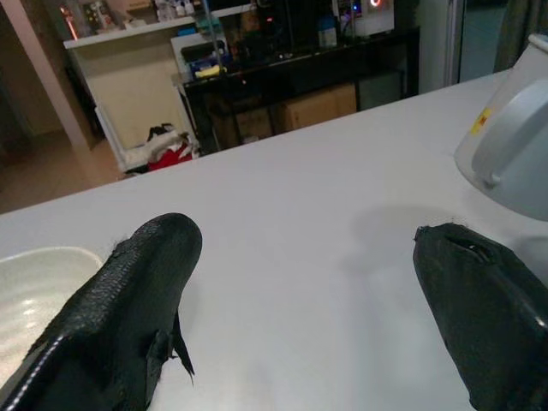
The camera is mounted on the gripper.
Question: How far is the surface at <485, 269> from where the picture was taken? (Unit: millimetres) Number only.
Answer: 70

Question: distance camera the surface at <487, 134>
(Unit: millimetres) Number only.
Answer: 167

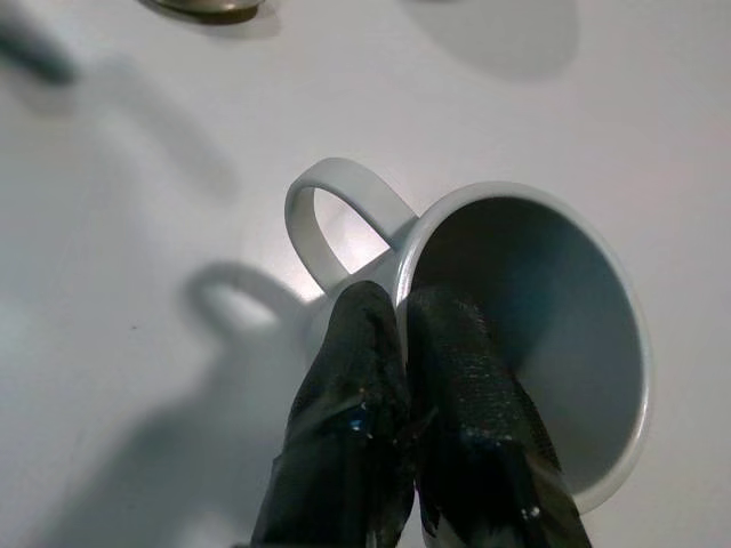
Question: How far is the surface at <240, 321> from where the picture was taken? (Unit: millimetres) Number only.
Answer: 167

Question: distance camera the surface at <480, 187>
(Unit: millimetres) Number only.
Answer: 115

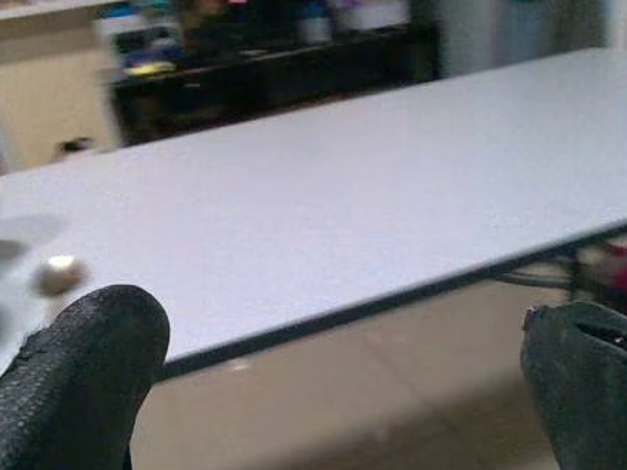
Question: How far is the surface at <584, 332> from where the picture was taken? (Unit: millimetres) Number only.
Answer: 81

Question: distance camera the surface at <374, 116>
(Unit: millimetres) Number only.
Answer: 846

